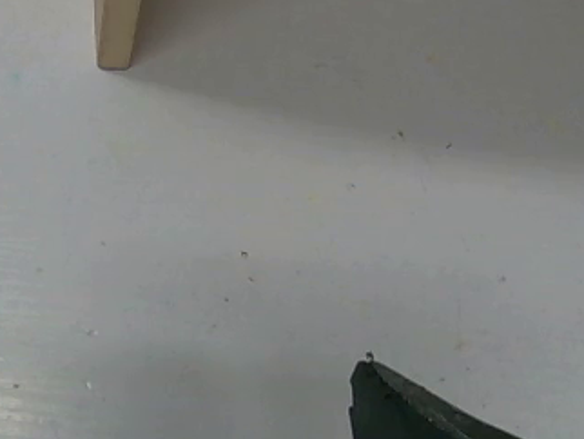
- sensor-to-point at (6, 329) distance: 10.4 in.
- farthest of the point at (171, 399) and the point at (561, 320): The point at (561, 320).
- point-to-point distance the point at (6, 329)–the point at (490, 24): 11.6 in.
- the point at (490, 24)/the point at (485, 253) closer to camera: The point at (485, 253).
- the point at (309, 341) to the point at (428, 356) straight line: 2.1 in.
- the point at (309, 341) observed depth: 11.9 in.
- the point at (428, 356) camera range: 12.5 in.
